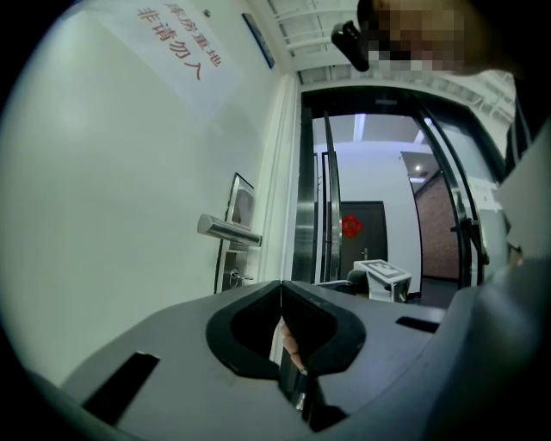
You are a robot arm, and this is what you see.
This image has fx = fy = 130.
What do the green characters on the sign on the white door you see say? The characters are red, not green, and they say this is a storeroom area and not to enter.
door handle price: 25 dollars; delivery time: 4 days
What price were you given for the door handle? The door handle's price is 25 dollars.
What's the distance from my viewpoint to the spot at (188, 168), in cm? ~16 centimetres
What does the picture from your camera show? It shows a fisheye view past a gripper's dark jaws toward a white door with a metal handle and an open doorway leading to another area.
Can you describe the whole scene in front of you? A white door with a silver lever handle and a sign in red Chinese characters is on the left, beside an open dark-framed doorway. Through the doorway there is a white wall, a dark door with a red decoration and a brick wall. A person with a blurred face leans in at the upper right, and gripper jaws fill the lower part of the view.
